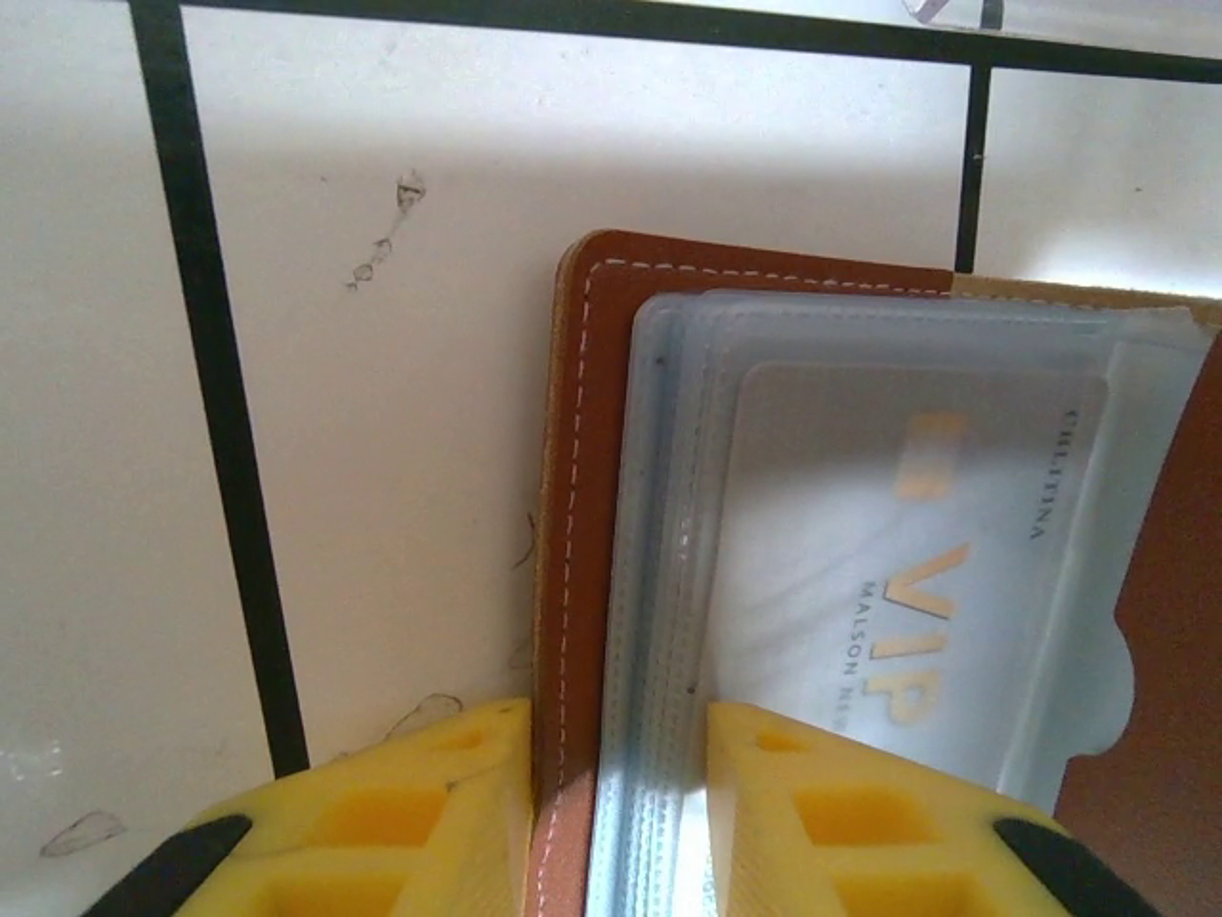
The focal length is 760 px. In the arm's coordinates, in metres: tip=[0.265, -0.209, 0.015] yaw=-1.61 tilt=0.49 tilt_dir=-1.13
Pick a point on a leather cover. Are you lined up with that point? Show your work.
Leather cover: pixel (1135, 801)
Going straight down, the gripper lands at: (618, 738)
Error right in the picture ≈ 0.075 m
Error up in the picture ≈ -0.019 m
Picture right, in the arm's axes = (cos(yaw), sin(yaw)) = (cos(-1.61), sin(-1.61)) = (-0.039, -0.999)
Picture up, in the arm's axes = (-sin(yaw), cos(yaw)) = (0.999, -0.039)
Move = error right × picture right + error up × picture up = 0.075 × (-0.039, -0.999) + (-0.019) × (0.999, -0.039) = (-0.022, -0.074) m
Target = tip + move = (0.265, -0.209) + (-0.022, -0.074) = (0.243, -0.283) m
Length of the move = √((-0.022)² + (-0.074)²) = 0.077 m
Lined up (within 0.02 m)? 0.077 ≥ 0.02, so no
